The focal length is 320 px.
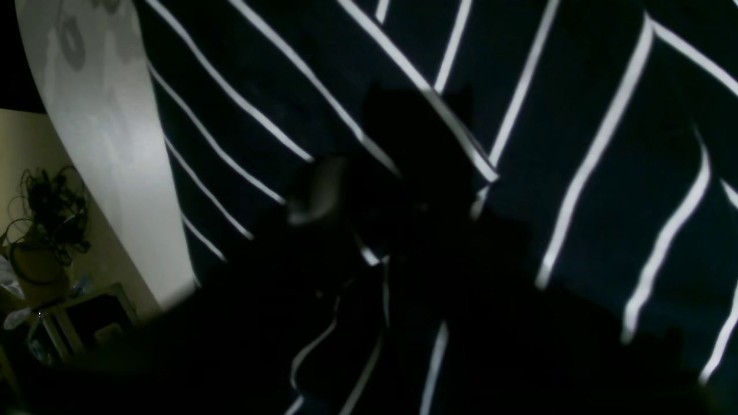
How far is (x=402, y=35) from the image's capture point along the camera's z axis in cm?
11.2

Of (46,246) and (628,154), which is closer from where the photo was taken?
(628,154)

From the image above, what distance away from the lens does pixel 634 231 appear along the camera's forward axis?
10.1cm

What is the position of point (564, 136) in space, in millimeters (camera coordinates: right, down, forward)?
(63, -23, 103)

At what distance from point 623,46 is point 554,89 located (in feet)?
0.069

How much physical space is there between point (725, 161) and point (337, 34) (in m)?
0.132

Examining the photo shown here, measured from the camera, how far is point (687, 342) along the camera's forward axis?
99mm

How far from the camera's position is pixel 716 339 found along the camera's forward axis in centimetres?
9.9

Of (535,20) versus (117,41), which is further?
(117,41)

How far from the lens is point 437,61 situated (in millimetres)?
111

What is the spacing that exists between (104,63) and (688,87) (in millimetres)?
285

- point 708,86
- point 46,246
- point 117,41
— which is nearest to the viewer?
point 708,86

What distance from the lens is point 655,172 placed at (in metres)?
0.097

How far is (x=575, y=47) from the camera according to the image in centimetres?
9.7

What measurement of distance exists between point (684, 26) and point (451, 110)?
2.67 inches

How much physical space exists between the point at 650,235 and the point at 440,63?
0.089 m

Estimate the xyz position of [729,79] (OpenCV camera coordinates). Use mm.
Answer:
(102, -37, 88)

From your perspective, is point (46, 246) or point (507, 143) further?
point (46, 246)

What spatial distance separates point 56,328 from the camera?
5.169ft

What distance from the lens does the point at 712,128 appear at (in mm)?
91

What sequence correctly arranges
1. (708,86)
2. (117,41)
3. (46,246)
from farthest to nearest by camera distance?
(46,246) > (117,41) > (708,86)

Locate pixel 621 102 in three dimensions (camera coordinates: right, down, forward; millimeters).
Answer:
(77, -32, 96)

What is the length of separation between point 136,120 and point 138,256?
9.5cm
